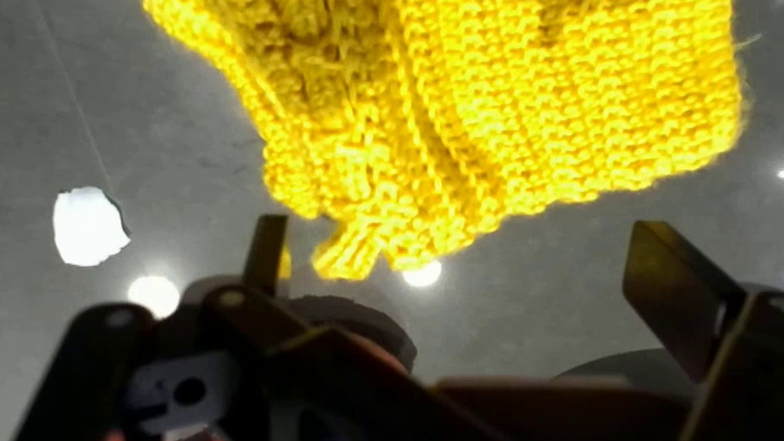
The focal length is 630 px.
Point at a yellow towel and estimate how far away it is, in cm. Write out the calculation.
Pixel: (458, 18)
Edges: (222, 71), (735, 71)
Span in pixels = 735 − 222 = 513 px
Actual span ≈ 20.2 cm
Distance from the camera = focal length × actual span ÷ span in pixels = 630 × 20.2 ÷ 513 = 24.8 cm
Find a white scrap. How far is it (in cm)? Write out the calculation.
Pixel: (90, 238)
Edges: (72, 189), (100, 262)
Span in pixels = √((100 − 72)² + (262 − 189)²) = 78 px
Actual span ≈ 3.9 cm
Distance from the camera = focal length × actual span ÷ span in pixels = 630 × 3.9 ÷ 78 = 31.5 cm
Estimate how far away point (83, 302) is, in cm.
31.9
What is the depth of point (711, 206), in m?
0.31
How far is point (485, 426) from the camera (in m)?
0.08
